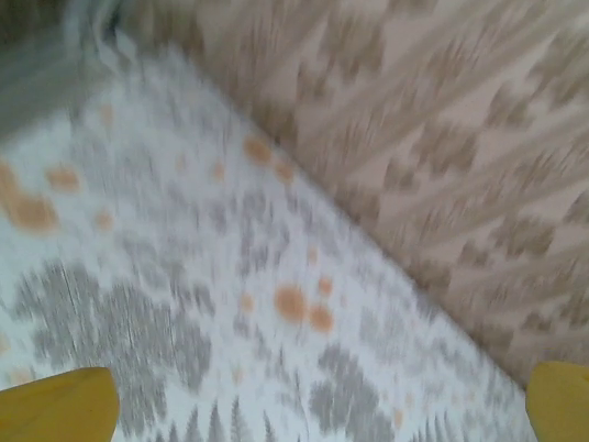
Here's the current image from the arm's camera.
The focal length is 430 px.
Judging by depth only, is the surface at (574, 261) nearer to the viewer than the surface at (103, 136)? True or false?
False
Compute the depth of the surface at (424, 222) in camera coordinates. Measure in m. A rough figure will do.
0.51
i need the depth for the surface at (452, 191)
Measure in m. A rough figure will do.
0.47
